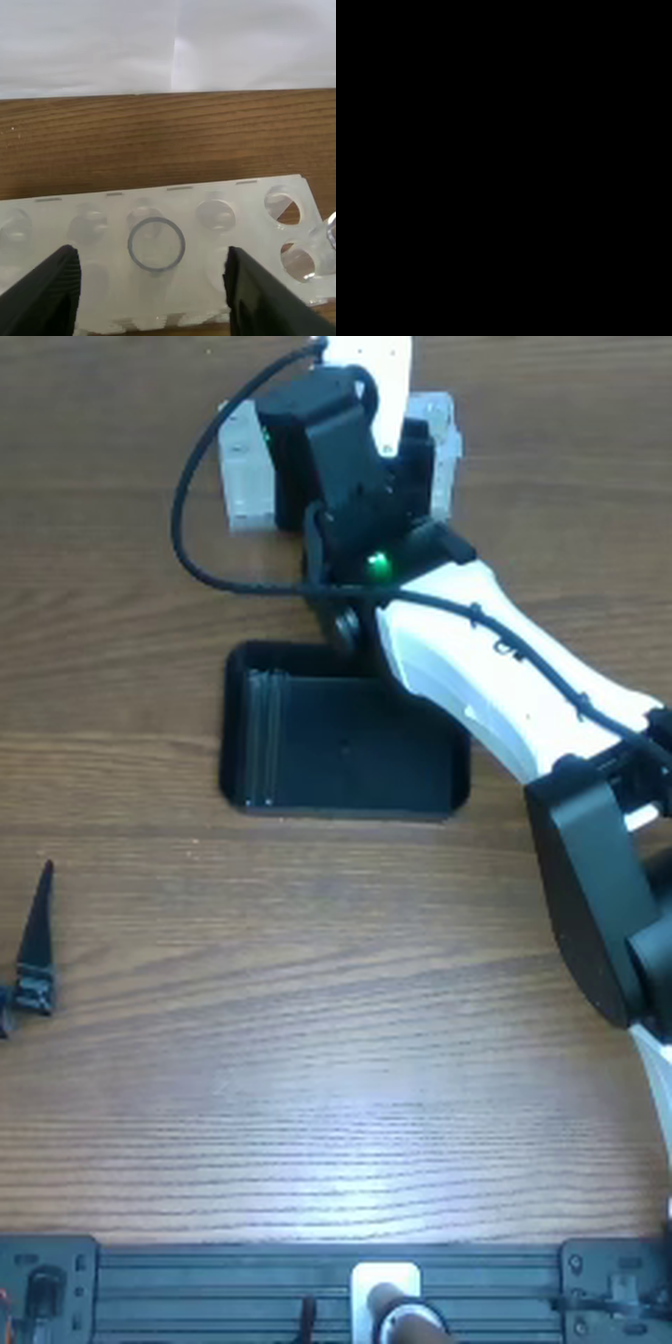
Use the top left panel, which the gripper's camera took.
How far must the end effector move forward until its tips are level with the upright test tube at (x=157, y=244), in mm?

approx. 29 millimeters

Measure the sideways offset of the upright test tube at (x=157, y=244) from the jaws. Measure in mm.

right by 2 millimeters

